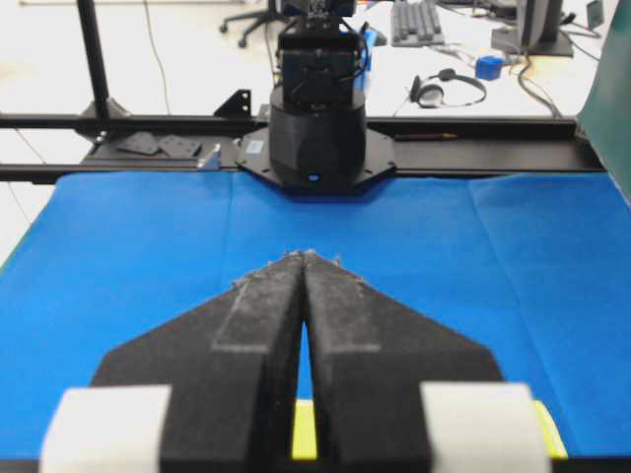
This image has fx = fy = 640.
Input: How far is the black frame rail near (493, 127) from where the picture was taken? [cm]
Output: 79.9 cm
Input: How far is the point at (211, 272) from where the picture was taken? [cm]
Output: 56.9 cm
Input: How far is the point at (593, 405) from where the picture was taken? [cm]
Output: 44.0 cm
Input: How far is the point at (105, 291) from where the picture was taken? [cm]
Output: 54.8 cm
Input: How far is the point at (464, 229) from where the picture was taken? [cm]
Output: 62.8 cm
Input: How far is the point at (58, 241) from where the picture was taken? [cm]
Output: 60.9 cm
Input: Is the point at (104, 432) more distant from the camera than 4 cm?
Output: yes
